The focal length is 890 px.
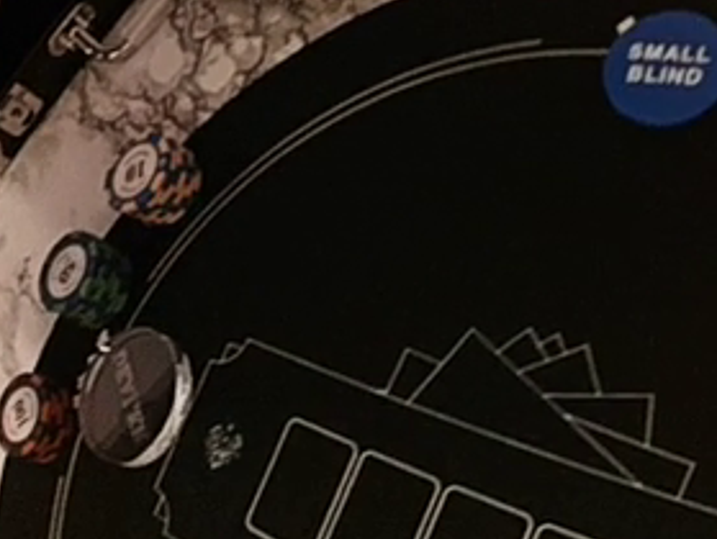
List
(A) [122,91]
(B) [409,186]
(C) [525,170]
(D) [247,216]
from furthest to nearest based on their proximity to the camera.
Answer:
(A) [122,91]
(D) [247,216]
(B) [409,186]
(C) [525,170]

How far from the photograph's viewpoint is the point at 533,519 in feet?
0.888

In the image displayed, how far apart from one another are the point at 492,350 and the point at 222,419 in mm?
116

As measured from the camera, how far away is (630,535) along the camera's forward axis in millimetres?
253

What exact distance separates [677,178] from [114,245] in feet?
0.870

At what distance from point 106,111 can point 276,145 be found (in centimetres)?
13.7

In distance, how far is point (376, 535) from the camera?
0.297m

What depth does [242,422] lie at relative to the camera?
1.128 ft

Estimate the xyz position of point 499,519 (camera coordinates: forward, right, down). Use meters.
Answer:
(0.276, 0.044, 0.081)

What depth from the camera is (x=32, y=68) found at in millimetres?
483

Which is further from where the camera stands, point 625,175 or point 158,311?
point 158,311

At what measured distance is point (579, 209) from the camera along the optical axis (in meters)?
0.301

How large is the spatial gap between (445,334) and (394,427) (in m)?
0.037

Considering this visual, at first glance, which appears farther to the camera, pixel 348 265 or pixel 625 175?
pixel 348 265

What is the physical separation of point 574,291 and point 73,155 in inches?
11.95

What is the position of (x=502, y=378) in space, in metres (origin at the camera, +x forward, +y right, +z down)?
(0.294, 0.048, 0.037)

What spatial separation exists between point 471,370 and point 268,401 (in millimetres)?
85

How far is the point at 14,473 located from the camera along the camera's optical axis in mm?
402

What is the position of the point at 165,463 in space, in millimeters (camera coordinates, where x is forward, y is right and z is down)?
(356, -80, 80)

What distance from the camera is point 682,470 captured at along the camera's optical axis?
0.251m

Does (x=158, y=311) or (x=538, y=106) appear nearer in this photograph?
(x=538, y=106)

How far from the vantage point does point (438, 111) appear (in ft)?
1.146

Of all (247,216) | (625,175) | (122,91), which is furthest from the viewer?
(122,91)
